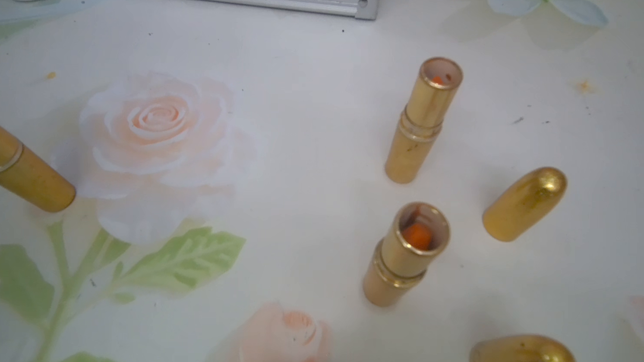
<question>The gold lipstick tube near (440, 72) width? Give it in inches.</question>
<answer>About 0.7 inches</answer>
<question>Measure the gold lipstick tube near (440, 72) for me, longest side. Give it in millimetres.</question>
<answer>About 60 millimetres</answer>
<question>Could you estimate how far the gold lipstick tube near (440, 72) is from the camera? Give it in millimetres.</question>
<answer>About 114 millimetres</answer>
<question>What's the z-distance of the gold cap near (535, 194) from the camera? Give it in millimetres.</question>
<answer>About 123 millimetres</answer>
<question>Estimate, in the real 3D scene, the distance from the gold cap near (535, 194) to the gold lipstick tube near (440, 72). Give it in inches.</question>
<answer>About 2.5 inches</answer>
